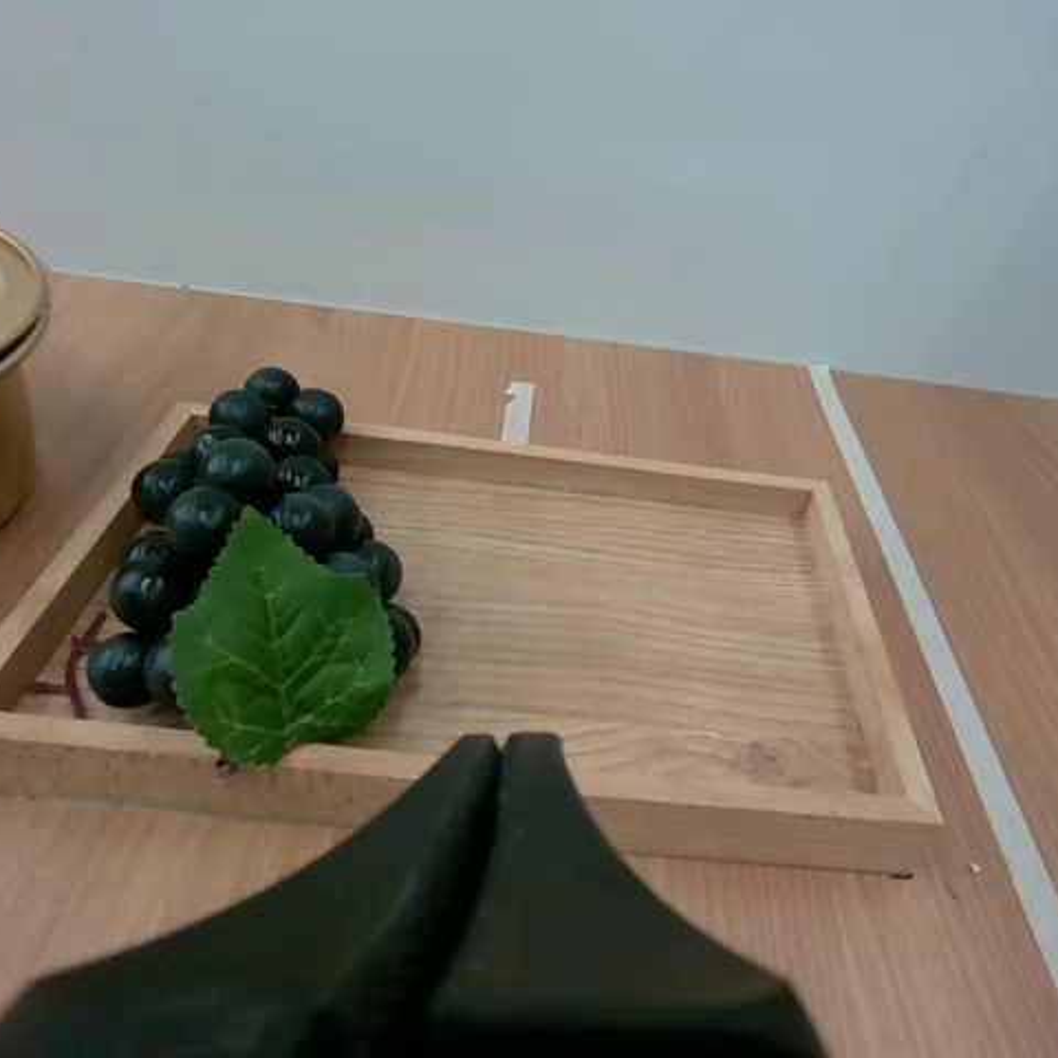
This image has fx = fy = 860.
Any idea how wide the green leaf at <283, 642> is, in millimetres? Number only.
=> 54
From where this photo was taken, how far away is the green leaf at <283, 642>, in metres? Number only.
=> 0.212
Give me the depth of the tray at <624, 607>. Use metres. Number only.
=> 0.297
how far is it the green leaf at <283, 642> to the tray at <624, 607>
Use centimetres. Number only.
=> 12.2
